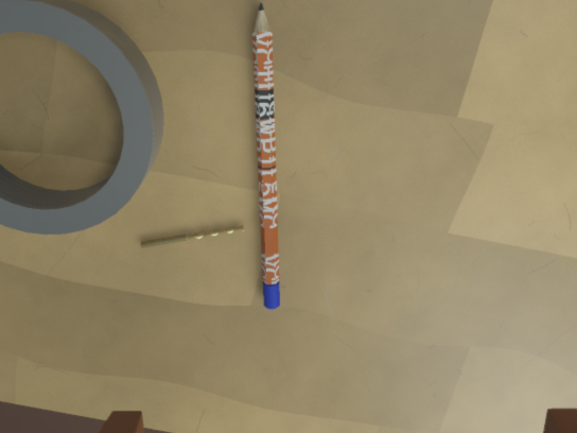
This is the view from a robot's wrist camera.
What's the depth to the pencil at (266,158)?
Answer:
The pencil at (266,158) lies at roughly 0.285 m from the camera.
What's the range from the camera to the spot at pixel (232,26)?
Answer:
From where the picture was taken, the spot at pixel (232,26) is about 0.270 m away.
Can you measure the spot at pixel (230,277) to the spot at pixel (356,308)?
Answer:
Straight-line distance, the spot at pixel (230,277) to the spot at pixel (356,308): 0.066 m.
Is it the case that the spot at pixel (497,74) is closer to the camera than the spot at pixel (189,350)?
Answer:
yes
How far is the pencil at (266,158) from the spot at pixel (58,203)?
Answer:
Going straight from the pencil at (266,158) to the spot at pixel (58,203) covers 0.096 m.
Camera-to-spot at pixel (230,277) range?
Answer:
From the viewpoint of this photo, the spot at pixel (230,277) is 0.318 m away.
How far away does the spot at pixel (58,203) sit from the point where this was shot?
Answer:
The spot at pixel (58,203) is at a depth of 0.285 m.
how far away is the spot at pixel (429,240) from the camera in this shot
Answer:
Seen from the camera, the spot at pixel (429,240) lies at a depth of 0.309 m.
